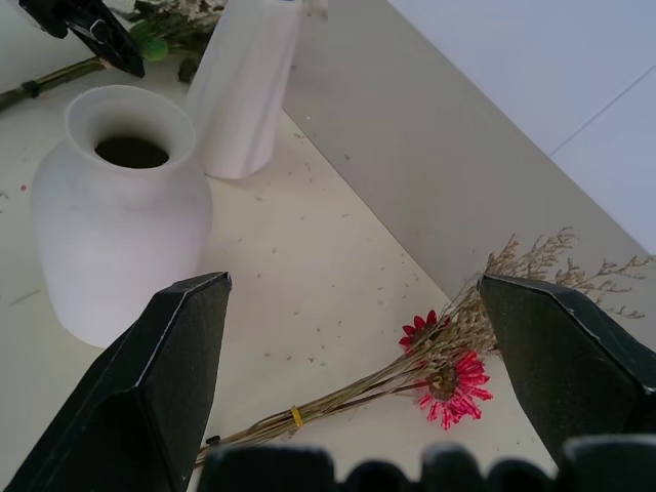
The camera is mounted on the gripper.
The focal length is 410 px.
Query: Depth ordering question: point [587, 415] in front of point [304, 438] relative to the camera? True or false?
Result: true
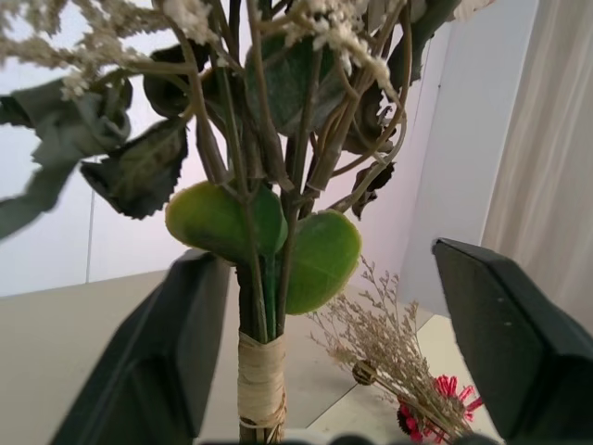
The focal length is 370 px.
Query: Depth ordering question: point [270, 44] in front of point [275, 352] relative to the camera? True or false?
Result: true
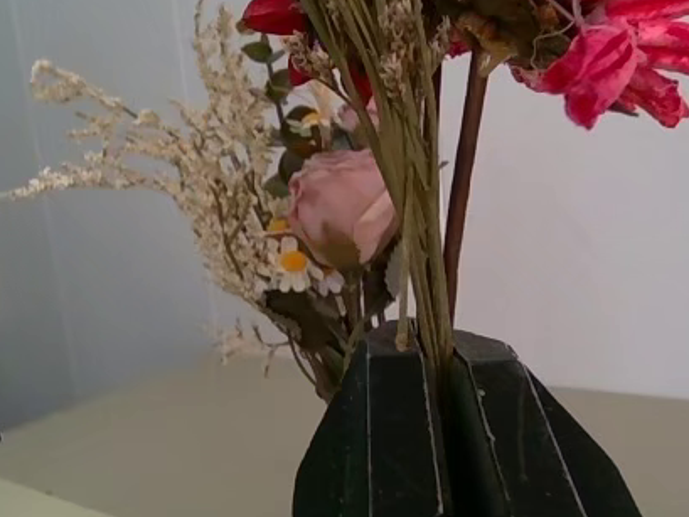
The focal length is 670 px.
Query: Depth ordering question: point [236, 103] in front of point [565, 41] relative to the camera? True or false?
Result: false
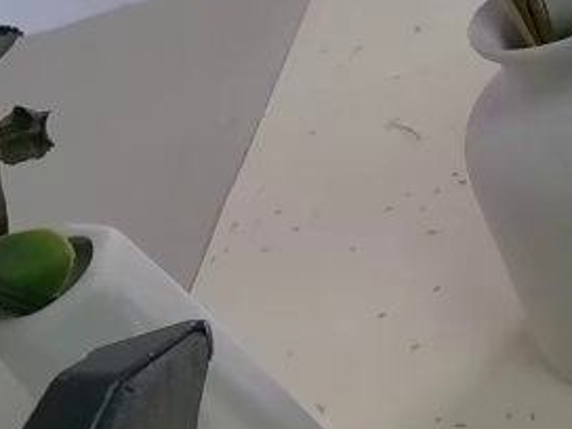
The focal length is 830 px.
Query: Depth ordering question: point [421, 196] in front of point [251, 165] relative to the camera? True or false?
Result: true
